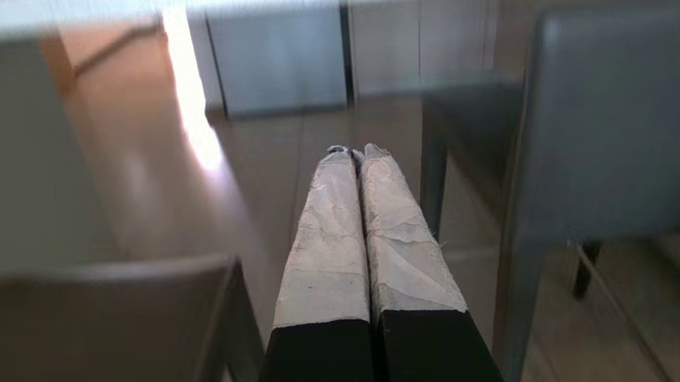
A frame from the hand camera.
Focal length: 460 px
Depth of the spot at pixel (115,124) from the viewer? 2.420 m.
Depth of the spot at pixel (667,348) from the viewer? 1.036 m.
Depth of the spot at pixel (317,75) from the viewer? 2.279 m.
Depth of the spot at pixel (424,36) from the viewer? 2.304 m.
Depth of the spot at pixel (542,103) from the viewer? 0.447 m.
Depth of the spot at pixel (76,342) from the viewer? 0.398 m.
